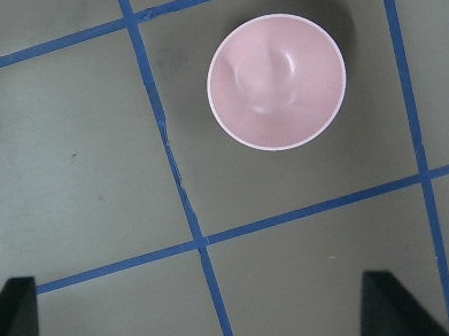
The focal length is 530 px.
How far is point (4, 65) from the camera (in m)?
0.507
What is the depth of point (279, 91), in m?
0.511
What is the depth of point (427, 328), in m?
0.114
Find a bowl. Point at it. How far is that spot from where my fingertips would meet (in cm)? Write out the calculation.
Where the fingertips would meet: at (195, 286), depth ≈ 16.0 cm
Bowl: at (277, 69), depth ≈ 50.8 cm
Forward = object depth − fingertip depth = 50.8 − 16.0 = 34.8 cm
Right of the fingertips ≈ 10.4 cm
Down from the fingertips ≈ -8.2 cm
Total distance = √(forward² + right² + down²) = √(34.8² + 10.4² + (-8.2)²) = 37.2 cm
